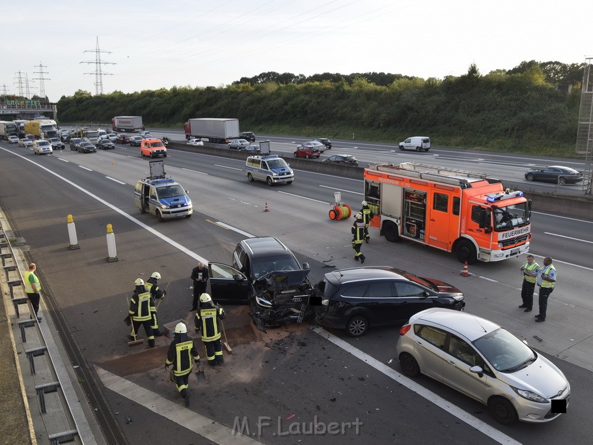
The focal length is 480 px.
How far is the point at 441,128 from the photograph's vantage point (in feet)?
209

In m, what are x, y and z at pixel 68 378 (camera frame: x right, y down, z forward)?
(-4.45, 3.03, 9.40)

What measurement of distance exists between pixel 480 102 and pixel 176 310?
193 ft

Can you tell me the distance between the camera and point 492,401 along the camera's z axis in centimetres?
793

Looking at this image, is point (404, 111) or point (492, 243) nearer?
point (492, 243)

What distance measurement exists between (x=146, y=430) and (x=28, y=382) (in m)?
2.93

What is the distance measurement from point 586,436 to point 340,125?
7349cm

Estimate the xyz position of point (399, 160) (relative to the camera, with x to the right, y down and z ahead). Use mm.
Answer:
(9503, -5678, 44274)

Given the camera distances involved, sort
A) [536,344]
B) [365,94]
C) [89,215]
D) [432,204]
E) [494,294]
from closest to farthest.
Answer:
[536,344] < [494,294] < [432,204] < [89,215] < [365,94]

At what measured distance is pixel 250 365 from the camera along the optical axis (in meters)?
9.84

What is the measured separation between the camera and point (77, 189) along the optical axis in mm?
31464

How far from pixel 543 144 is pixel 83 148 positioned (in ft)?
166

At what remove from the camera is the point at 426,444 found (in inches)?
292

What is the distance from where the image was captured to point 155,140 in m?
51.9

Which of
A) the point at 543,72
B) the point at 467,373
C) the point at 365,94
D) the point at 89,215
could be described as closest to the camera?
the point at 467,373

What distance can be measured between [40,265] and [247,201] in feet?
41.2

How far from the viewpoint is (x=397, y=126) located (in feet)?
228

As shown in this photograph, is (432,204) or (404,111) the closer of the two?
(432,204)

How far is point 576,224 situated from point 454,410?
16.7 metres

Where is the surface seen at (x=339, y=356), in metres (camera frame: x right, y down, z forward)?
(0.90, 2.82, 10.14)

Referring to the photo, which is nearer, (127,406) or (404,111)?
(127,406)

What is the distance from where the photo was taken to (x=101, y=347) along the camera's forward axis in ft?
34.9

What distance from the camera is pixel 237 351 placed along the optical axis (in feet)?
34.2
